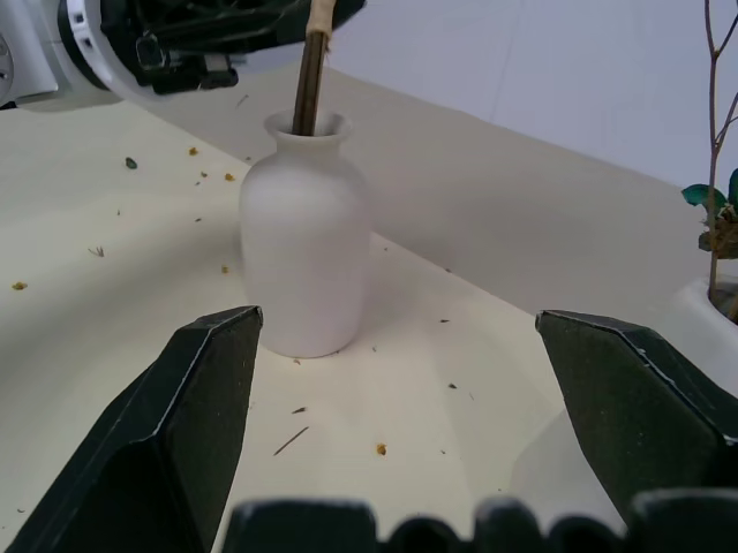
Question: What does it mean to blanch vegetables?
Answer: Boil briefly, then chill in ice water

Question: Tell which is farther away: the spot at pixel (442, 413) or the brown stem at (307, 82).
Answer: spot at pixel (442, 413)

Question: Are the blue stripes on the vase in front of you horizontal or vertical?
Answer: The vase has no blue stripes; it is plain white.

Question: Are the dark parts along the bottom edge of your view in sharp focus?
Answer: No, they're blurry.

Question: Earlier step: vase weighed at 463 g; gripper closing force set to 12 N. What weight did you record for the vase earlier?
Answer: 463 g

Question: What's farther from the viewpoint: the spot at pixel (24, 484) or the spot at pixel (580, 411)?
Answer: spot at pixel (24, 484)

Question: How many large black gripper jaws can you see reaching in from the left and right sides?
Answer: There are two large black jaws.

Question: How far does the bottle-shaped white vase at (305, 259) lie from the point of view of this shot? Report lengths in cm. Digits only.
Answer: 25.0

